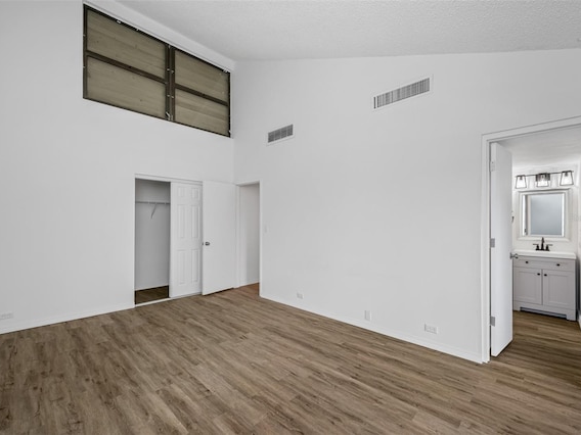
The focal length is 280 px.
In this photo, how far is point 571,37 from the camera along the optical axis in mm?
2220

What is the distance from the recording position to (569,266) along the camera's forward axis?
3.99 m

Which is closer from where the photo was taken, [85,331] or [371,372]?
[371,372]

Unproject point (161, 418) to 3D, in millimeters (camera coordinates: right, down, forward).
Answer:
(-905, 1399, 1931)

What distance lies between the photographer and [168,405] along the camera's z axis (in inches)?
81.3

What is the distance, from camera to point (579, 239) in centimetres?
414

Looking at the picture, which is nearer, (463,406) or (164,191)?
(463,406)

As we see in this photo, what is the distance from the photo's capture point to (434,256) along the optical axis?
3.10 metres

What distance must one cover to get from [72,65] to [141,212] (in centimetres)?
255

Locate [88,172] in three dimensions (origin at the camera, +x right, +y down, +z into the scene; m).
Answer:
(-2.90, -0.65, 3.93)

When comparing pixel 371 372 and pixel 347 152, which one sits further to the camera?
pixel 347 152

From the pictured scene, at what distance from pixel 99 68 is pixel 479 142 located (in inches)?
201

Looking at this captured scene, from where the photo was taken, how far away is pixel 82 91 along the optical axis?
12.8 feet

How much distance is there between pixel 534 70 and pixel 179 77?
502 cm

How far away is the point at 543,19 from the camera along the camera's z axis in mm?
2066

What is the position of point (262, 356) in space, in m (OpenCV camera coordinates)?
(-0.29, 1.41, 2.86)

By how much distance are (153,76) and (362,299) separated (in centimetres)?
488

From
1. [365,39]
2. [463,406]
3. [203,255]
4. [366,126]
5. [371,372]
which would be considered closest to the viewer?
[463,406]

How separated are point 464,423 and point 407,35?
326 centimetres

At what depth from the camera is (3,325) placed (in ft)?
10.8

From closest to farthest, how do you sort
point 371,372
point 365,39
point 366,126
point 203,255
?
point 371,372 < point 365,39 < point 366,126 < point 203,255

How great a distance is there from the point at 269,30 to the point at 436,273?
3607 millimetres

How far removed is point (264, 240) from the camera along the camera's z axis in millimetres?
5093
